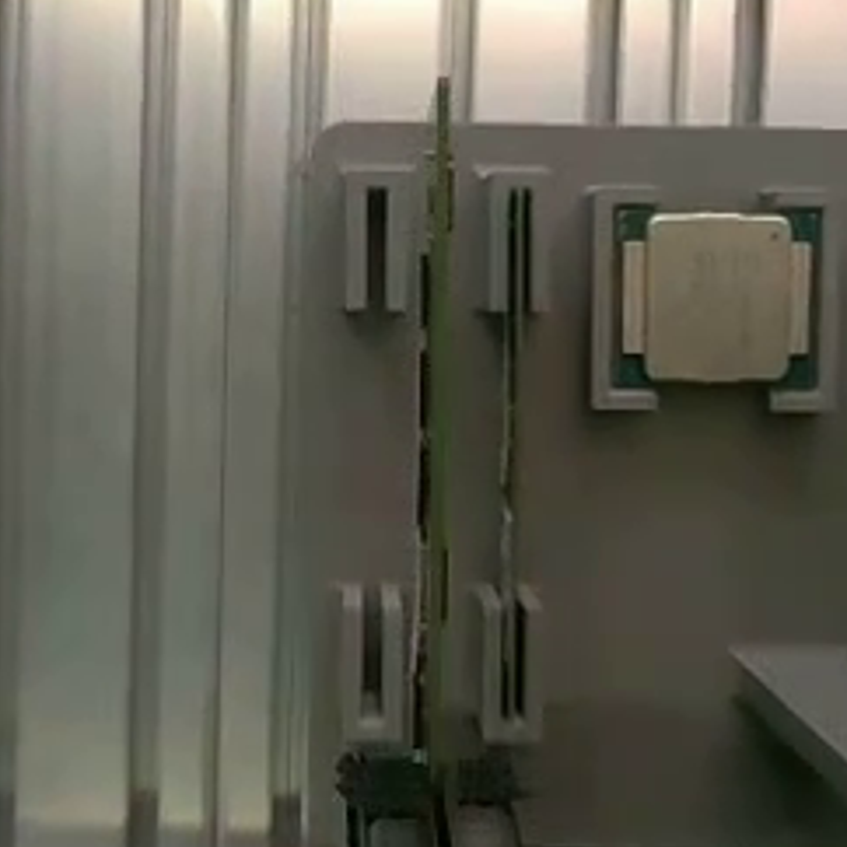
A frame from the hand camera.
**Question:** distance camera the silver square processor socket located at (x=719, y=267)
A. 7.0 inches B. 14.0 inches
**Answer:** B

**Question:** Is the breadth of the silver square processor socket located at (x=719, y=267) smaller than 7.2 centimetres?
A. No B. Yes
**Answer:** B

